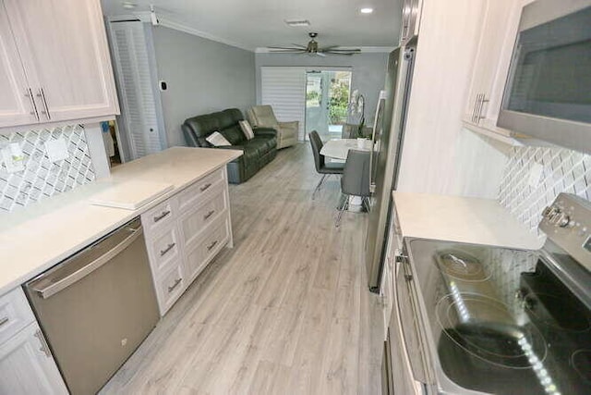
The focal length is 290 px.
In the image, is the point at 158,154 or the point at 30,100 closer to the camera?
the point at 30,100

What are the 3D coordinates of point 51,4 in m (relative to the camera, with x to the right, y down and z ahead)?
(-1.16, -0.92, 1.37)

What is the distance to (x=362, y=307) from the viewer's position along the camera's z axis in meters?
2.15

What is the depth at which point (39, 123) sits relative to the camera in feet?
4.40

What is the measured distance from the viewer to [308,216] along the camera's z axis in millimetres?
3619

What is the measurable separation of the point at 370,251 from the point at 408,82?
1262 millimetres

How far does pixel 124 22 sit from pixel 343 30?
3.27 meters

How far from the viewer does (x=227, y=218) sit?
276 centimetres

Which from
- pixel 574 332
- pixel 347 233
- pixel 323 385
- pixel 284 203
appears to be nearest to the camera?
pixel 574 332

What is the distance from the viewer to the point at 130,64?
4102mm

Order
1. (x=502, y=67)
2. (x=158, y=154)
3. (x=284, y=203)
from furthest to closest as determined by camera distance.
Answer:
(x=284, y=203) → (x=158, y=154) → (x=502, y=67)

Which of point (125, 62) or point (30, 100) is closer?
point (30, 100)

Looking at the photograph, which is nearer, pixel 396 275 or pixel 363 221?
pixel 396 275

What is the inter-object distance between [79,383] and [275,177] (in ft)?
13.1

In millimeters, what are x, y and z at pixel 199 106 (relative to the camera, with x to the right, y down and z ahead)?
(-1734, -1642, 5223)

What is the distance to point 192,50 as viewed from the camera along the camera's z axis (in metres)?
4.86

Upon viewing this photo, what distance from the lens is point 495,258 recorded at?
121 centimetres

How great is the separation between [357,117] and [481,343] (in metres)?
7.28

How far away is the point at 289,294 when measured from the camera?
2.27 m

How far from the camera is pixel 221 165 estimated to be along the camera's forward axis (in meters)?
2.42

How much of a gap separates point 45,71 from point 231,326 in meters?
1.75

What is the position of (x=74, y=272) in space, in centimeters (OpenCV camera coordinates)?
(-95, 32, 123)

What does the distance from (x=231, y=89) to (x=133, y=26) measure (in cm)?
261
